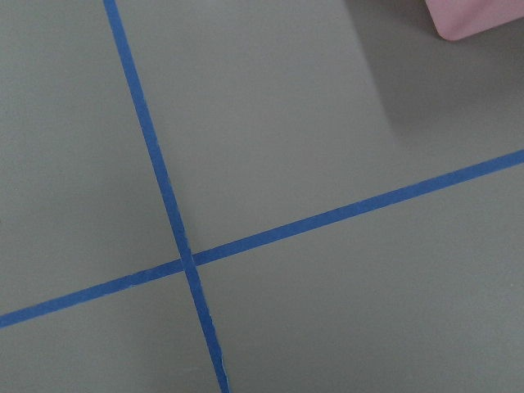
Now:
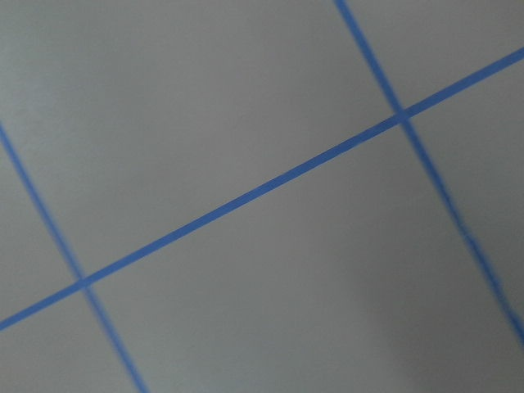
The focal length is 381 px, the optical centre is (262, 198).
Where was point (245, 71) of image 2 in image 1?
[13, 168]
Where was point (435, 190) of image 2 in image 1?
[213, 361]
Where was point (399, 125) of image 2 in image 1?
[182, 272]
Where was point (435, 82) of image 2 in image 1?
[234, 227]
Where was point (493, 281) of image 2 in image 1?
out of view
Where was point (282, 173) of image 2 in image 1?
[34, 304]
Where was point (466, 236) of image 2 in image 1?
out of view
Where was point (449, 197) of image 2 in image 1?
[228, 374]
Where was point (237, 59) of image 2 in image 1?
[7, 151]
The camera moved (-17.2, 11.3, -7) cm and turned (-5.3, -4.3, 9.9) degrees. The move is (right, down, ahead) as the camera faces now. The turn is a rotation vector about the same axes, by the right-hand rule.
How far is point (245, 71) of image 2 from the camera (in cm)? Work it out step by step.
Same point in image 1: (13, 168)
Lens distortion: small
Corrected for the turn = (13, 168) rotated by (5.3, 4.3, -9.9) degrees = (46, 174)
Parallax in x = 46 - 245 = -199 px
Pixels from centre = 46 - 262 = -216 px
Depth = (focal length × move right - pixels from centre × move ahead) / parallax = (381 × (-17.2) - (-216) × (-7)) / (-199) = (-6553.2 - 1512) / (-199) = -8065.2 / (-199) = 40.5 cm
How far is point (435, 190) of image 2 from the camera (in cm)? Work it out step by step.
Same point in image 1: (213, 361)
Lens distortion: small
Corrected for the turn = (213, 361) rotated by (5.3, 4.3, -9.9) degrees = (268, 324)
Parallax in x = 268 - 435 = -167 px
Pixels from centre = 268 - 262 = 6 px
Depth = (focal length × move right - pixels from centre × move ahead) / parallax = (381 × (-17.2) - 6 × (-7)) / (-167) = (-6553.2 - (-42)) / (-167) = -6511.2 / (-167) = 39.0 cm
